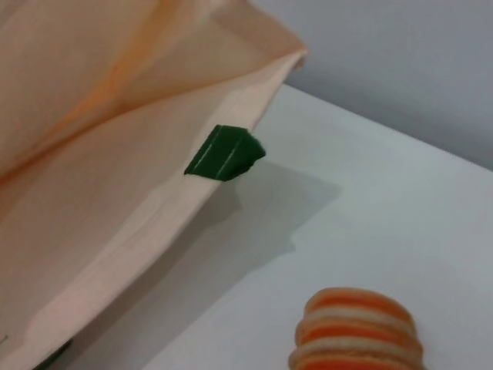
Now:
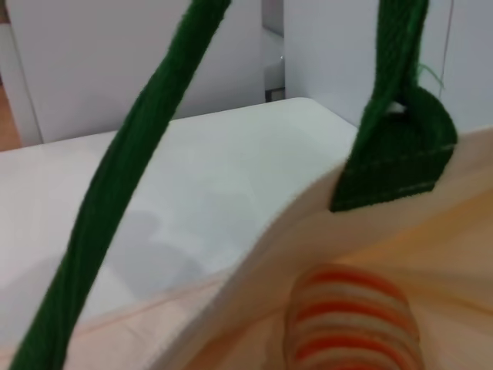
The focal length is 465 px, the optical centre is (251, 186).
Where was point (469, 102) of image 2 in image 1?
out of view
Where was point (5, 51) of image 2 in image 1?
out of view
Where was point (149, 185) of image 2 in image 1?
out of view
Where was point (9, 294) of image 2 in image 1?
out of view
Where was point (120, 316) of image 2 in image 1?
out of view
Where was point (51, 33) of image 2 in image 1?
out of view
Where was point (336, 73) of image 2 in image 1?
out of view
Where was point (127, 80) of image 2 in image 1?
out of view
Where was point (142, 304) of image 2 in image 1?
out of view
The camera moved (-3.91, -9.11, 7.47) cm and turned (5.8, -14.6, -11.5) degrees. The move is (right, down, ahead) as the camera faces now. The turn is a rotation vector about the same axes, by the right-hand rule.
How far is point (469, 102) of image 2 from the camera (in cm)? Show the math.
In image 1: out of view, so can't triangulate
Depth by eye: about 47.0 cm
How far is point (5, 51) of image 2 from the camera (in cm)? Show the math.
In image 1: out of view, so can't triangulate
Depth by eye: about 62.2 cm
